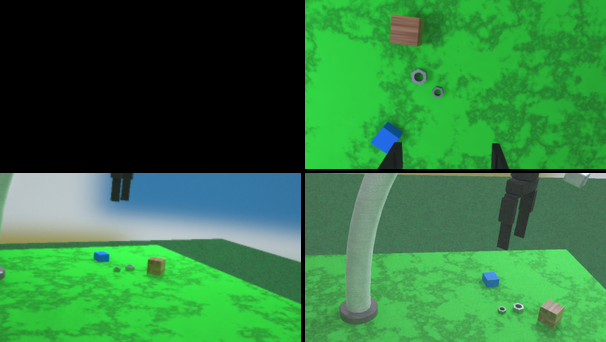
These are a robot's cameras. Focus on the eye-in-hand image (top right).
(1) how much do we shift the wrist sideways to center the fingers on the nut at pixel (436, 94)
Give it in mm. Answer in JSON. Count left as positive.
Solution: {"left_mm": 34}
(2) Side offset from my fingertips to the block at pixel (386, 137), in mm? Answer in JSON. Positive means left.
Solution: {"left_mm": 123}
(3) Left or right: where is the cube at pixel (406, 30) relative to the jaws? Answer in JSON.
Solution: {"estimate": "left"}
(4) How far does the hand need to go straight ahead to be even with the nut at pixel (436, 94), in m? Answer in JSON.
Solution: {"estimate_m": 0.205}
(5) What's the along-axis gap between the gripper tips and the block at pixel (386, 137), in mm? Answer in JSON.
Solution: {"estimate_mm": 185}
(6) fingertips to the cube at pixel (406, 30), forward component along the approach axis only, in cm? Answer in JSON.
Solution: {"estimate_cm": 16.3}
